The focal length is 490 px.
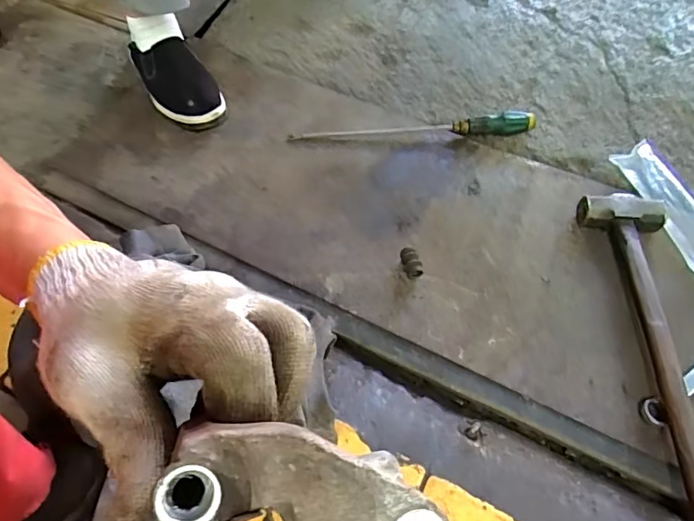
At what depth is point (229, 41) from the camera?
3.054 feet

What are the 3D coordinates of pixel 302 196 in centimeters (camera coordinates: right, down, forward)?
(-6.5, -9.3, 71.4)

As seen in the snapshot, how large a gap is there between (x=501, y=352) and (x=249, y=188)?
1.366 feet

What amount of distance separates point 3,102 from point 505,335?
0.888 metres

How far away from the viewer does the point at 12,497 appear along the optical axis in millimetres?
373

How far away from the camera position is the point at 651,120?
0.773 meters

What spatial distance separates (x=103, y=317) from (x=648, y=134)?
2.692 feet

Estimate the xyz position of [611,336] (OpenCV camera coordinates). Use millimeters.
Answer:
(313, 90, 577)

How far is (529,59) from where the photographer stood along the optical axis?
33.78 inches

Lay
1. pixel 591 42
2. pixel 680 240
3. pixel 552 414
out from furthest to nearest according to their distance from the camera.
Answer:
pixel 591 42, pixel 680 240, pixel 552 414

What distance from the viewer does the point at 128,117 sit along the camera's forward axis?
0.816 metres

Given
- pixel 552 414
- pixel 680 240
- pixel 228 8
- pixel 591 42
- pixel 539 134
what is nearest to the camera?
pixel 552 414

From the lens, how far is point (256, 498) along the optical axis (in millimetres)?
162

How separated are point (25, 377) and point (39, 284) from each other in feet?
0.999

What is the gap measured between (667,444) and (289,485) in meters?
0.513

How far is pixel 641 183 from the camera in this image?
0.703 m

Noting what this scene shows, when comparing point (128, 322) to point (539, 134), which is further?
point (539, 134)

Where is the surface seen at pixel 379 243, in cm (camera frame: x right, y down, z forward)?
(4.4, -2.3, 66.5)

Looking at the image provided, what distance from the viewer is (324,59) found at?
907 millimetres

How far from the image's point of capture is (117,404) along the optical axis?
0.644 feet

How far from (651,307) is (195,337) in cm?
55.4

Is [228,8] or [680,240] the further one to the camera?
[228,8]

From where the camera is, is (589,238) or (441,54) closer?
(589,238)
